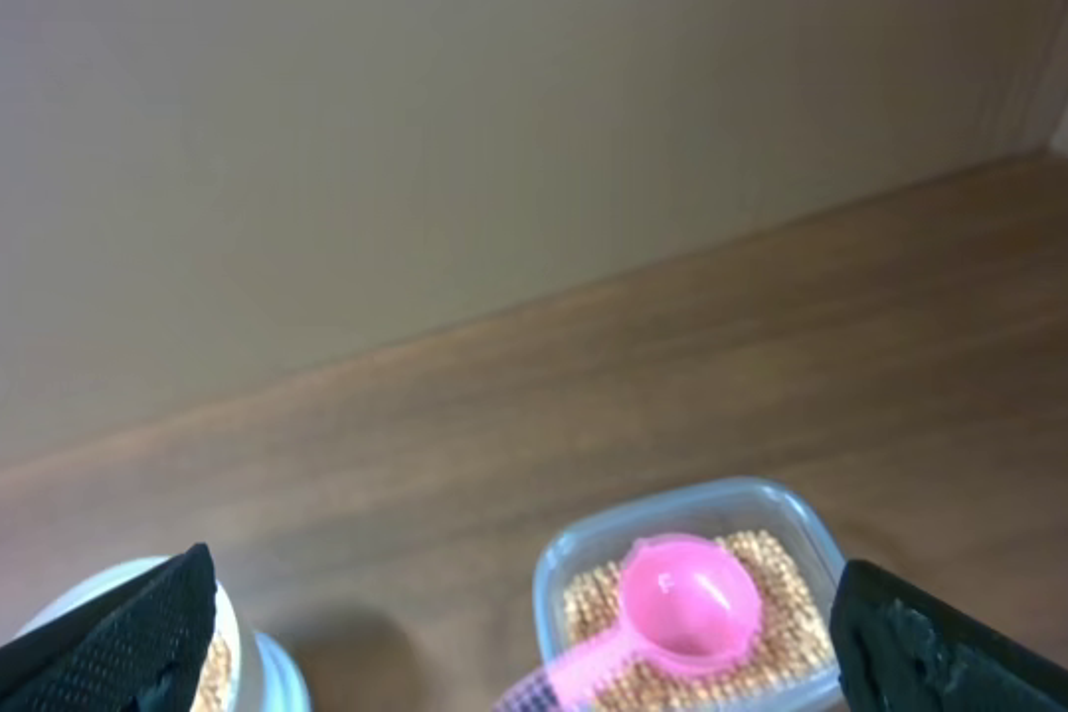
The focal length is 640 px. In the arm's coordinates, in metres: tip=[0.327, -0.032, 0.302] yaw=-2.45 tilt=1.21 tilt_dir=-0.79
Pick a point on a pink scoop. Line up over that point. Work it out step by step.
Pink scoop: pixel (687, 598)
Where the gripper would land: below the image
Error right in the image ~ 0.028 m
Error up in the image ~ 0.113 m
Image right, in the arm's axes = (cos(yaw), sin(yaw)) = (cos(-2.45), sin(-2.45)) = (-0.770, -0.638)
Image up, in the arm's axes = (-sin(yaw), cos(yaw)) = (0.638, -0.770)
Move = error right * image right + error up * image up = 0.028 * (-0.770, -0.638) + 0.113 * (0.638, -0.770) = (0.051, -0.105) m
Goal = tip + move = (0.327, -0.032) + (0.051, -0.105) = (0.378, -0.137) m
Distance to move = sqrt(0.051**2 + (-0.105)**2) = 0.117 m
Lined up to begin with (within 0.02 m)? 0.117 >= 0.02, so no
